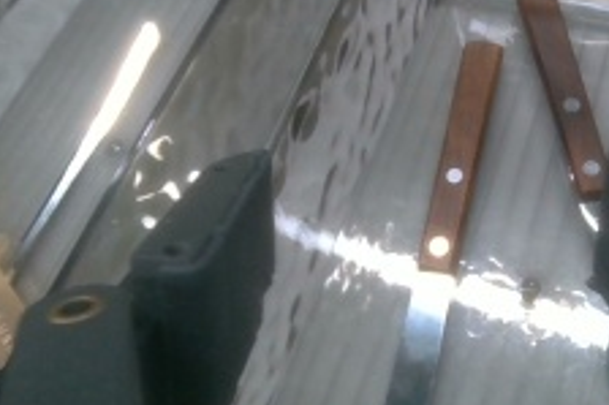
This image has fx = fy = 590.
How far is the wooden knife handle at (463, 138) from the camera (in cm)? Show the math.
True size ≈ 9.5 cm
Endpoints: (435, 270), (485, 42)
Size in the image = sqrt((485 - 435)^2 + (270 - 42)^2) = 233 px
Distance from the camera = focal length * true size / size in the image = 590 * 9.5 / 233 = 24.1 cm
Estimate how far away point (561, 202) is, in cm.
22.3
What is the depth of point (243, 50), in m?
0.211
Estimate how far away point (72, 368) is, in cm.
5.6
